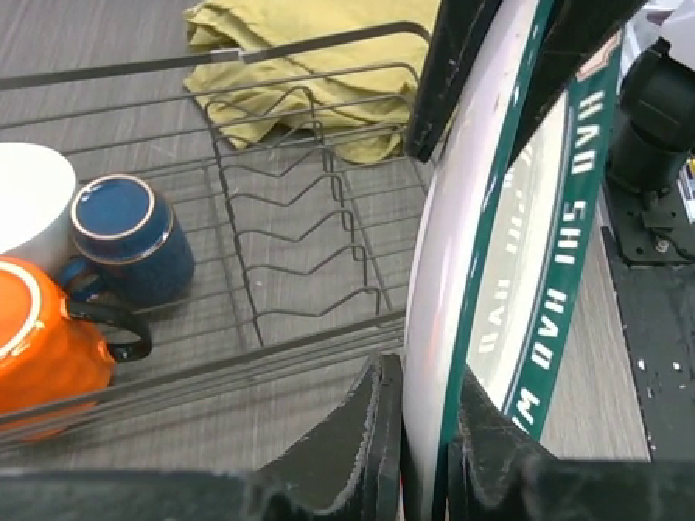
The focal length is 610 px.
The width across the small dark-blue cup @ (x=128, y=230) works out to 59 millimeters.
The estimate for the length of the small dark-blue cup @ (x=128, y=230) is 94 millimeters.
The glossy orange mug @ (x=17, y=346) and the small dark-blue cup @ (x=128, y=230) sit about 90 millimeters from each other.
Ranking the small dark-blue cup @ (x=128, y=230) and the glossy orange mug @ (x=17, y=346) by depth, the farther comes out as the small dark-blue cup.
